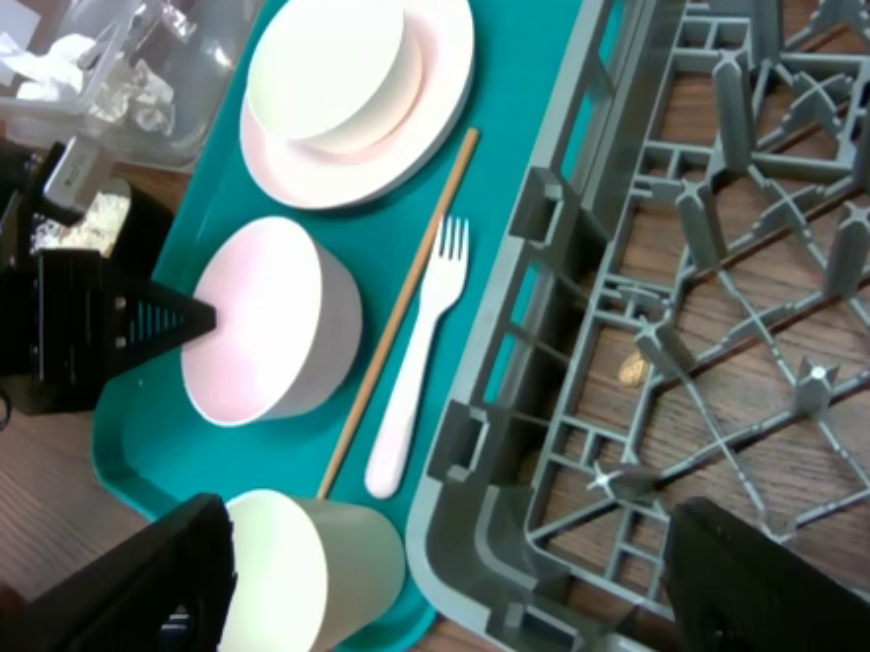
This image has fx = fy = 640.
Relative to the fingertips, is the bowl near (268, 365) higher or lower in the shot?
Higher
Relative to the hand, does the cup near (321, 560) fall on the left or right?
Left
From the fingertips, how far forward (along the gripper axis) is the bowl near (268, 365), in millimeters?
251 millimeters
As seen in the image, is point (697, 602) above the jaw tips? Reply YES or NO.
NO
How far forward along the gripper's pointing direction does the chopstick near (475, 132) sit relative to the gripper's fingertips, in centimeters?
31.4 centimeters
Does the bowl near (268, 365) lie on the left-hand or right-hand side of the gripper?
Left
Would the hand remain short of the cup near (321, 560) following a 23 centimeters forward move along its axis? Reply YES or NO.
NO
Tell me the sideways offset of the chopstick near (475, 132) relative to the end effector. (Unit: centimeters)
1.3 centimeters to the right
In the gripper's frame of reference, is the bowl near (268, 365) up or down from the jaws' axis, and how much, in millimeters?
121 millimeters down
